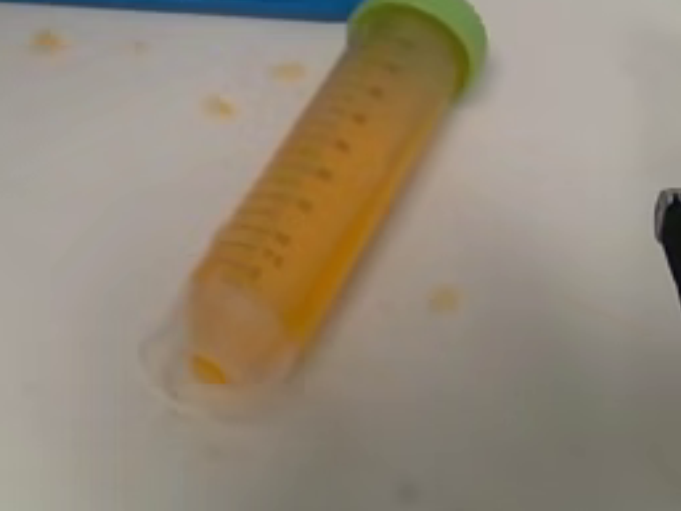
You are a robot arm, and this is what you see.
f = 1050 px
Tell me the distance from the camera to the spot at pixel (194, 361).
8.6 inches.
Looking at this photo, is the spot at pixel (237, 38) farther from the camera than the spot at pixel (433, 340)? Answer yes or no.
Yes.
depth from camera for the spot at pixel (234, 3)
11.0 inches.
What's the distance to the spot at pixel (300, 289) from the camera position?
8.3 inches.
So how far is the spot at pixel (237, 38) from the spot at pixel (194, 361)?
4.0 inches.
Report the depth value at the spot at pixel (491, 178).
10.0 inches.
Estimate the camera's range to the spot at pixel (443, 6).
10.0 inches.
